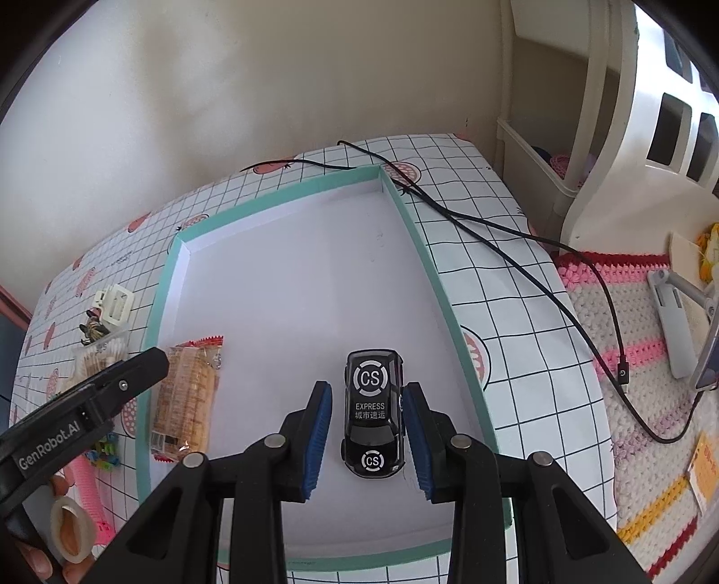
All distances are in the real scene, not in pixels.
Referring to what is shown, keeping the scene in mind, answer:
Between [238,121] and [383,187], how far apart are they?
11.70 inches

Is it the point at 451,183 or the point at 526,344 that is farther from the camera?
the point at 451,183

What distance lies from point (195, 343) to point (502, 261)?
0.245 m

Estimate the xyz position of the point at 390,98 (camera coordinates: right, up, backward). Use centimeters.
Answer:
(3.9, 32.7, -31.7)

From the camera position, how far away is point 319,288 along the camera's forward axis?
0.204 metres

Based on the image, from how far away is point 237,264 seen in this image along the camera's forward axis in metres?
0.233

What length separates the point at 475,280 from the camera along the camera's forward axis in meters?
0.190

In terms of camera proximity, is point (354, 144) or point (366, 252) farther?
point (354, 144)

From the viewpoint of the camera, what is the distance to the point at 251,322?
199 mm

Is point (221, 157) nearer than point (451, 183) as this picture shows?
No

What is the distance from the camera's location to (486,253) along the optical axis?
0.200m

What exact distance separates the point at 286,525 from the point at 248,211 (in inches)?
10.54

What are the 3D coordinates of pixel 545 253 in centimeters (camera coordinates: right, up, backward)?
(15.2, 5.3, -19.1)

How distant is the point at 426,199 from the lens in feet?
0.779

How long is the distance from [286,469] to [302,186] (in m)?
0.242

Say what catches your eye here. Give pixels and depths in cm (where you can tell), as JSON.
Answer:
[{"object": "orange snack packet", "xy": [186, 395], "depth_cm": 15.1}, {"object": "crocheted mat", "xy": [633, 357]}, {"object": "black toy car", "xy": [372, 411], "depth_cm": 12.8}, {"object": "black cable", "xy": [514, 256]}, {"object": "teal-rimmed white tray", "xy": [375, 254], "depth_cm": 21.1}]

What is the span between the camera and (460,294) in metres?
0.186

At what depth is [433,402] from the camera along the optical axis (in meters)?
0.152
